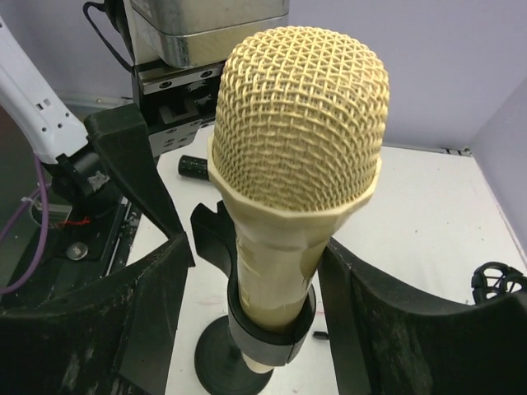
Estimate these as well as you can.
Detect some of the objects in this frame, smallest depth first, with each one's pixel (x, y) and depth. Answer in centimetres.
- small black object: [486, 287]; 34.2 cm
- small black object: [221, 368]; 42.4 cm
- small black object: [320, 335]; 46.5 cm
- small black object: [193, 167]; 59.4 cm

